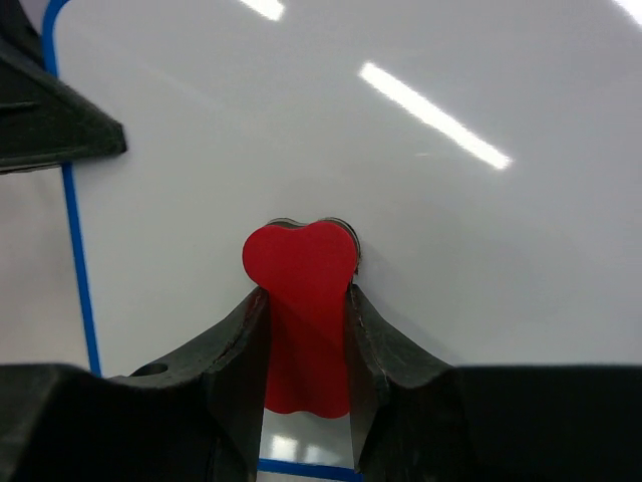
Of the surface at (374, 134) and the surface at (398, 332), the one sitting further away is the surface at (374, 134).
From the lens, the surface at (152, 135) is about one hundred sixty-eight millimetres away.
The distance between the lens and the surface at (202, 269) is one hundred seventy-two millimetres.
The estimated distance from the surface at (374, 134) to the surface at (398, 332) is seventy-nine millimetres.
